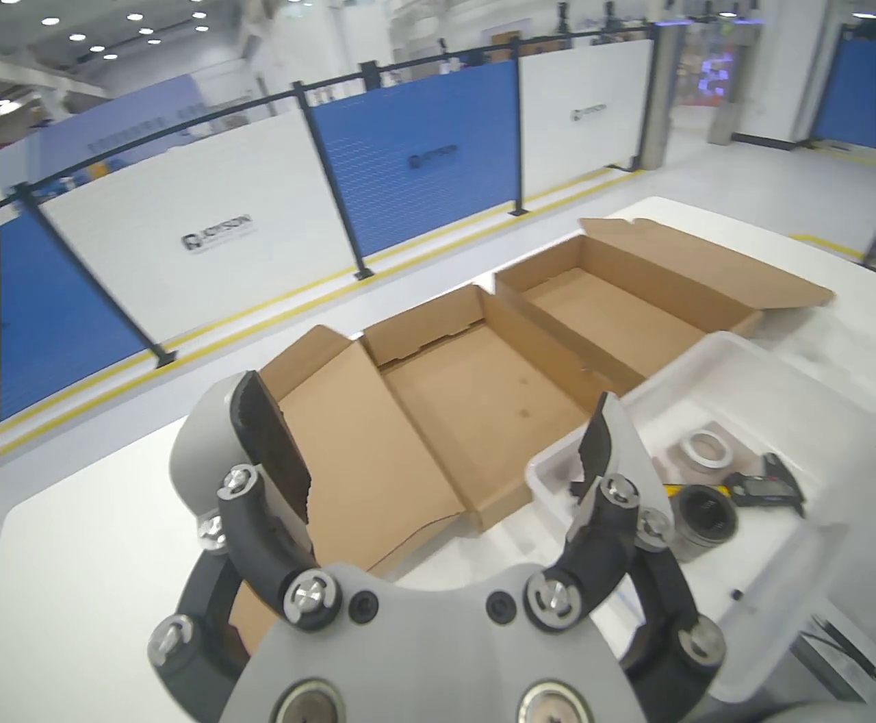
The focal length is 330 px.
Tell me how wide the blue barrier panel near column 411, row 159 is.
92.9 centimeters
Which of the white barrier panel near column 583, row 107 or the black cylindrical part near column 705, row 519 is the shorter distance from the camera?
the black cylindrical part
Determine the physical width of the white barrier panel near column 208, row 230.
96.7 centimeters
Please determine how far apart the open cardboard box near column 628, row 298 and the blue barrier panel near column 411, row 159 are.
214.3 centimeters
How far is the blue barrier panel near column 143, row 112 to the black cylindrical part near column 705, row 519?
300.7 centimeters
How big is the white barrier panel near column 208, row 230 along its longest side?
143.0 centimeters
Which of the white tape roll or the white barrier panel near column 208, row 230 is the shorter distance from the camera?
the white tape roll
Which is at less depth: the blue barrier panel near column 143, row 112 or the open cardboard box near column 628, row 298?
the open cardboard box
